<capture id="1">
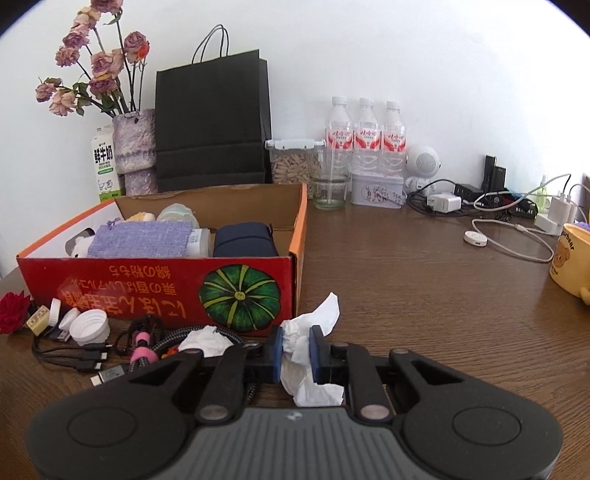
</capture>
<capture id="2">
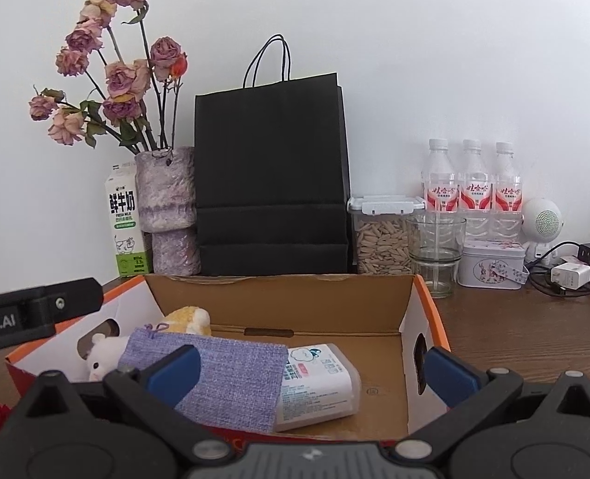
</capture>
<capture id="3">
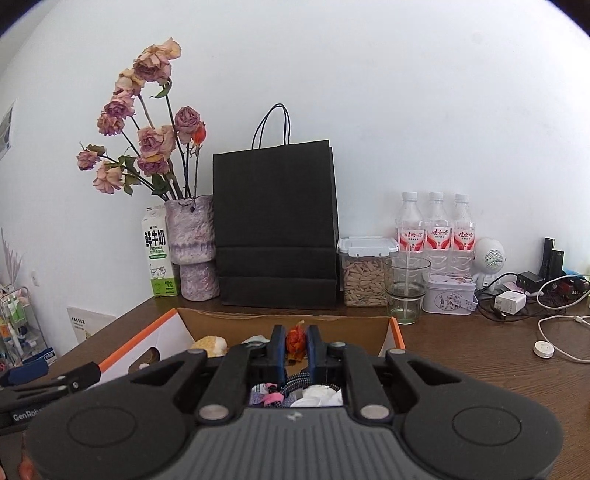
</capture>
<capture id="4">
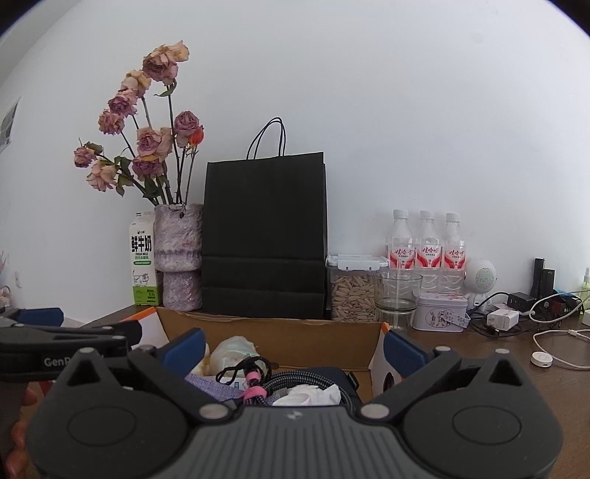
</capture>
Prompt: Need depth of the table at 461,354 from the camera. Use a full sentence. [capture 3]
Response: Seen from the camera, the table at 461,354 lies at a depth of 13.7 in.

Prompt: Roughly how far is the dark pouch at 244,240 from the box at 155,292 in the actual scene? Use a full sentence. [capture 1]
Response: The straight-line distance between the dark pouch at 244,240 and the box at 155,292 is 4.9 in.

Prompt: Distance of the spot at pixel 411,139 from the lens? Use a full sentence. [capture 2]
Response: The camera sees the spot at pixel 411,139 at a depth of 22.9 in.

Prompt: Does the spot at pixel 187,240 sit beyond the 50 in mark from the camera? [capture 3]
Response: No

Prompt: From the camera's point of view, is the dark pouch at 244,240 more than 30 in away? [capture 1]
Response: No

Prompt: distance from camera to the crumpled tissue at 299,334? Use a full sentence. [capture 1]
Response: From where the picture was taken, the crumpled tissue at 299,334 is about 5.2 in away.

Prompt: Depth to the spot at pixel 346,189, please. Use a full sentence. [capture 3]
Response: The camera is separated from the spot at pixel 346,189 by 23.4 in.

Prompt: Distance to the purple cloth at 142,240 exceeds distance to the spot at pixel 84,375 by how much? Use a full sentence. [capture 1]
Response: With the spot at pixel 84,375 set to zero depth, the purple cloth at 142,240 sits at 3.4 in.

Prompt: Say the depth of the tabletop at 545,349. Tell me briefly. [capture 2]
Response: The tabletop at 545,349 sits 11.1 in from the camera.

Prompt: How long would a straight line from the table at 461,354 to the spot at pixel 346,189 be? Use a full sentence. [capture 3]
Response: The segment joining the table at 461,354 and the spot at pixel 346,189 has a length of 16.5 in.

